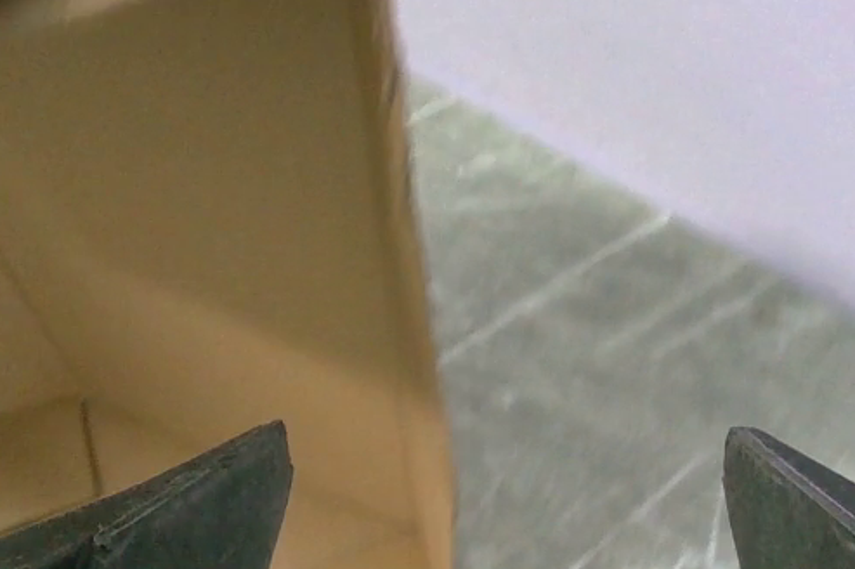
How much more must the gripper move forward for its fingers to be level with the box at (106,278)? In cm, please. 11.1 centimetres along the approach axis.
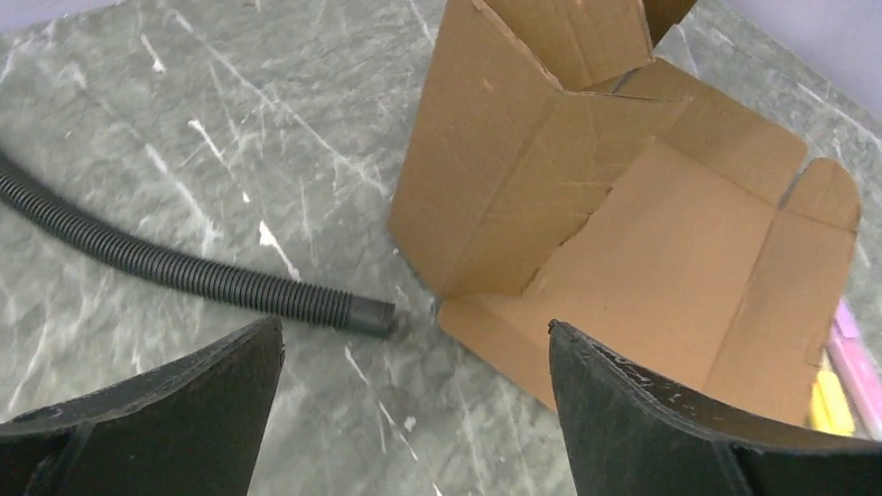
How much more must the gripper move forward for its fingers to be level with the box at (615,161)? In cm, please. 9.7 centimetres along the approach axis.
